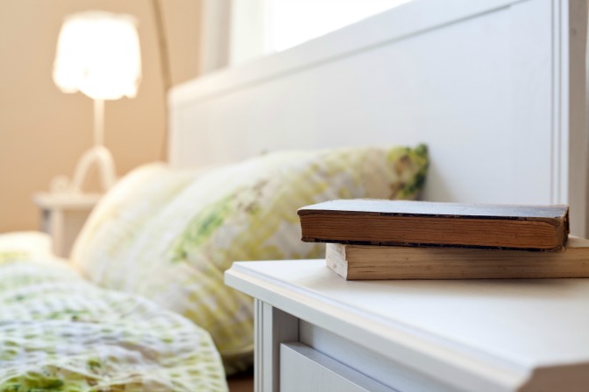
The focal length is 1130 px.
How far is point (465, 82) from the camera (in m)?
1.776
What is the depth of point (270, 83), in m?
2.253
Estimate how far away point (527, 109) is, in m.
1.674
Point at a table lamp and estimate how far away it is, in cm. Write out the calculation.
Pixel: (97, 78)
Edge pixels: (78, 192), (102, 11)
Size in the image = sqrt((102 - 78)^2 + (192 - 11)^2) = 183 px
Real size: about 45.4 cm
Distance = focal length * real size / size in the image = 1130 * 45.4 / 183 = 280.3 cm
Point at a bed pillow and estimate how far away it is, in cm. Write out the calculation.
Pixel: (239, 229)
Edge pixels: (108, 287), (421, 145)
Size in the image = sqrt((421 - 108)^2 + (287 - 145)^2) = 344 px
Real size: about 54.5 cm
Distance = focal length * real size / size in the image = 1130 * 54.5 / 344 = 179.0 cm
